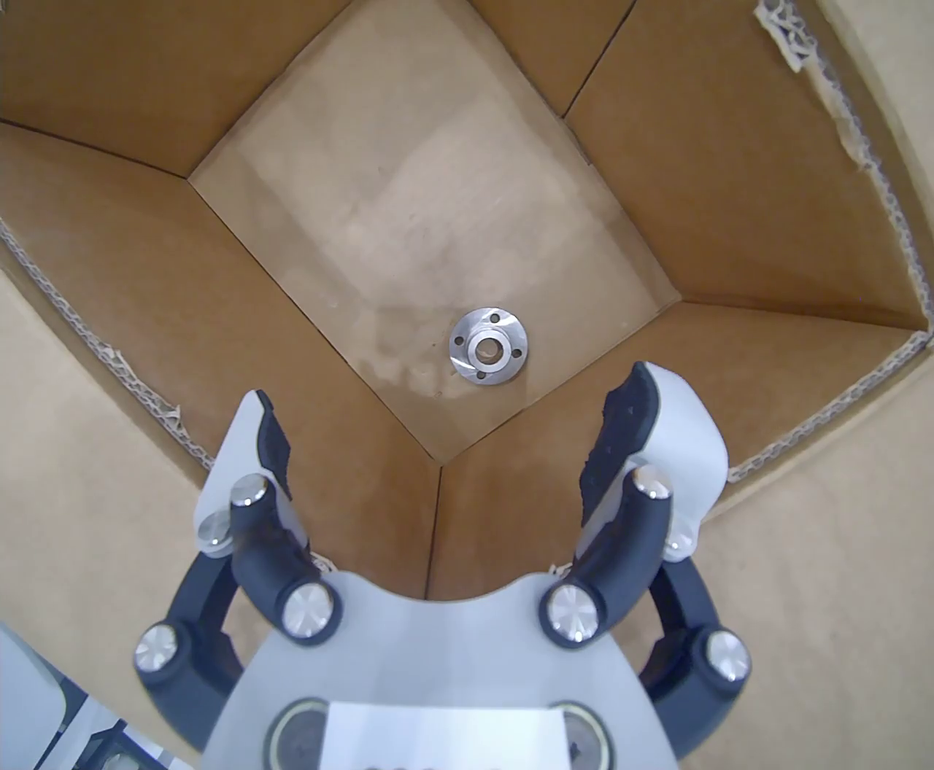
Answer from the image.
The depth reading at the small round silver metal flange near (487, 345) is 9.8 inches.
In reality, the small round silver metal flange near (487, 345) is 2.2 inches wide.
